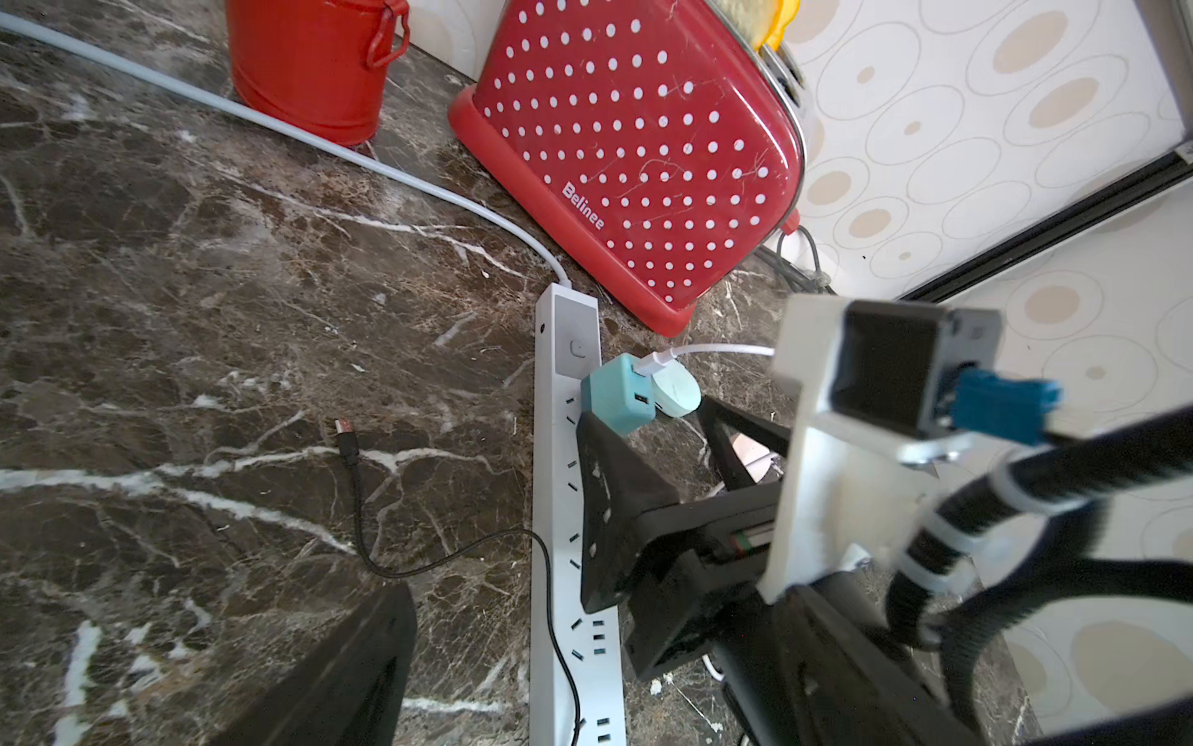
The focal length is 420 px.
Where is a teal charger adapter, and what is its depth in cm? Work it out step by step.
Location: (615, 392)
Opposite edges: (598, 368), (639, 427)
Apparent size = √((639 − 598)² + (427 − 368)²) = 72 px
True size ≈ 4.3 cm
Depth = focal length × true size / apparent size = 420 × 4.3 / 72 = 25.1 cm
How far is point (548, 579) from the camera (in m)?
0.23
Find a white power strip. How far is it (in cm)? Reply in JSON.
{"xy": [565, 312], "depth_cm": 32.0}
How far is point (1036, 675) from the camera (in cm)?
56.5
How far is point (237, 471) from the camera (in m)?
0.20
